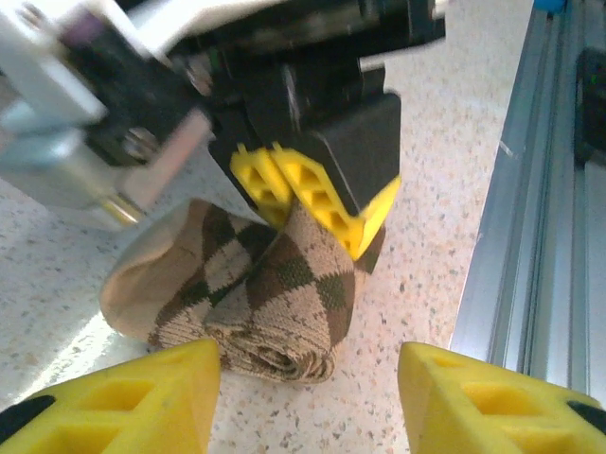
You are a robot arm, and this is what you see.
The surface at 529,347 is it farther from camera than the rolled argyle sock seen at 274,304? Answer in JSON.
=> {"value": true}
Taking the surface at 222,122 as the closer one, how much farther is the surface at 178,178? In cm, please. No need to be exact. Answer in JSON.
=> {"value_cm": 9}
What's the z-distance of the surface at 220,135 from the camera? In cm, please. No need to be exact. Answer in JSON.
=> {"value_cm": 14}
Measure the straight-line distance from the rolled argyle sock seen at 274,304 to the surface at 94,106. In cm, please. No need to be exact. Answer in JSON.
=> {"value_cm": 9}
